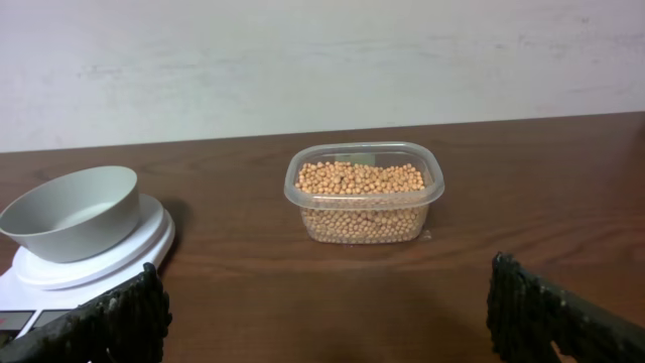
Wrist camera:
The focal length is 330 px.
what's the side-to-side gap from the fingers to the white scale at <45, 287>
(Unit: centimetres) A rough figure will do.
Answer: left: 25 centimetres
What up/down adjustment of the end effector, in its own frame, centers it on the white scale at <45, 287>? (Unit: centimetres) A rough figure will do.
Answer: down: 14 centimetres
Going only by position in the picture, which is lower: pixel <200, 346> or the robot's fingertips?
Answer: pixel <200, 346>
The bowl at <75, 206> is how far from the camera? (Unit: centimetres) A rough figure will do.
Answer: 37 centimetres
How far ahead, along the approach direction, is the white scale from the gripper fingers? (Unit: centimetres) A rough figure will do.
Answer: 15 centimetres
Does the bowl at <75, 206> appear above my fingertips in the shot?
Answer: yes
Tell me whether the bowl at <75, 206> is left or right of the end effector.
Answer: left
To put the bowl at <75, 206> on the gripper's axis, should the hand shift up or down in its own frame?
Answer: down
